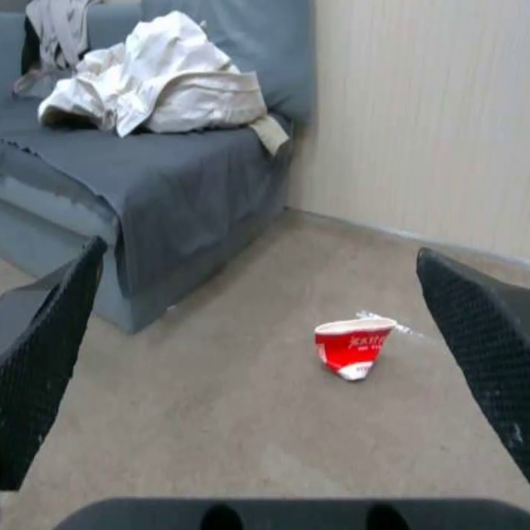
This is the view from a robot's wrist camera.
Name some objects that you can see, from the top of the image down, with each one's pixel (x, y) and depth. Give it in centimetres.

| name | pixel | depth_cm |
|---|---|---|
| white jacket | [166, 75] | 93.5 |
| crushed red paper cup | [350, 348] | 71.1 |

